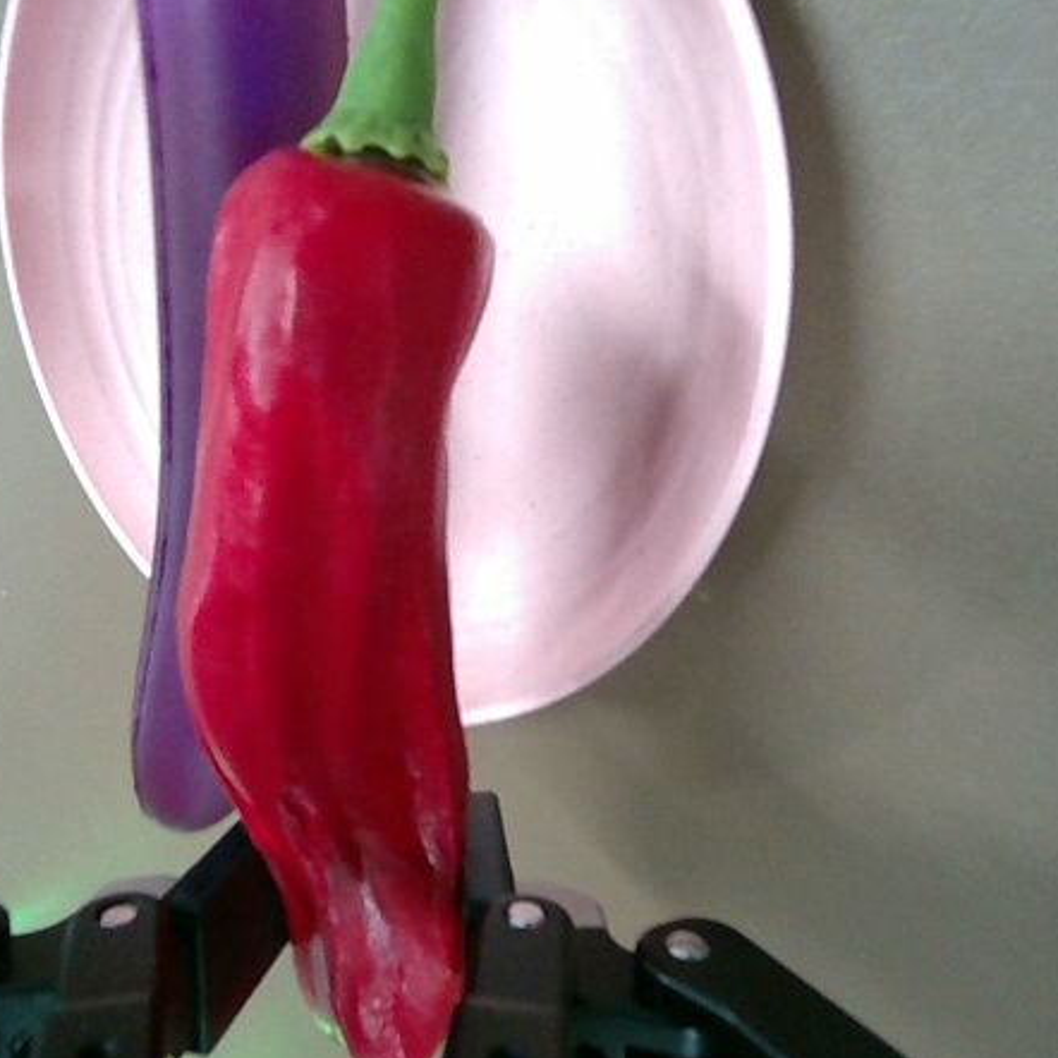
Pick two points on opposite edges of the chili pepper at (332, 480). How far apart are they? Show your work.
True span ≈ 12.5 cm
Edges: (312, 1001), (349, 68)
Span in pixels = √((349 - 312)² + (1001 - 68)²) = 934 px
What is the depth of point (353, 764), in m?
0.114
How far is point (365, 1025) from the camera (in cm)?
13.0
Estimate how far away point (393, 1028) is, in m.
0.129
